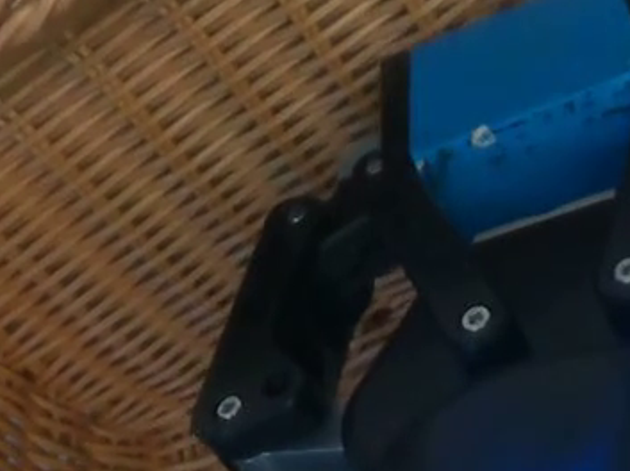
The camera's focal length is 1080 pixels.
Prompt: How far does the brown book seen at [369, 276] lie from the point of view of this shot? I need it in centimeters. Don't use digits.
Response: no brown book in this image

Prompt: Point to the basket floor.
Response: [136, 168]

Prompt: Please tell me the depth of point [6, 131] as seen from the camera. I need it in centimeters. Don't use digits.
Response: twenty-nine centimetres

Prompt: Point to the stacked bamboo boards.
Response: stacked bamboo boards not visible

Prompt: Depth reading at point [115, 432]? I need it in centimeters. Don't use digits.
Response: thirty-five centimetres

